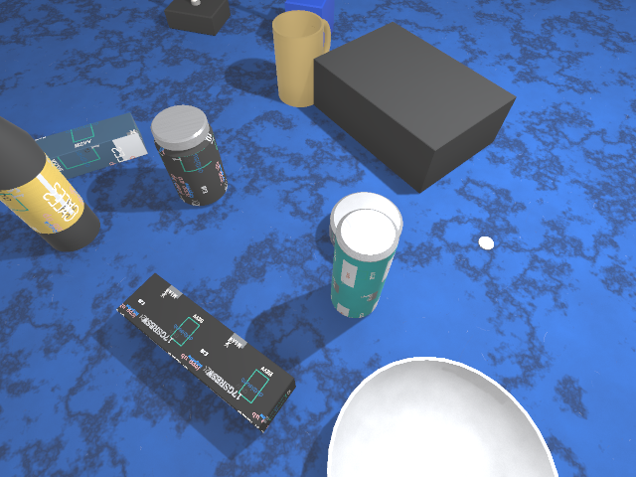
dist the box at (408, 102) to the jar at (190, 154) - 10.9 inches
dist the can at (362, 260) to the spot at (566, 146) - 17.3 inches
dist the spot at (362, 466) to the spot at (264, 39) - 26.9 inches
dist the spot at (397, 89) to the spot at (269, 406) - 16.0 inches
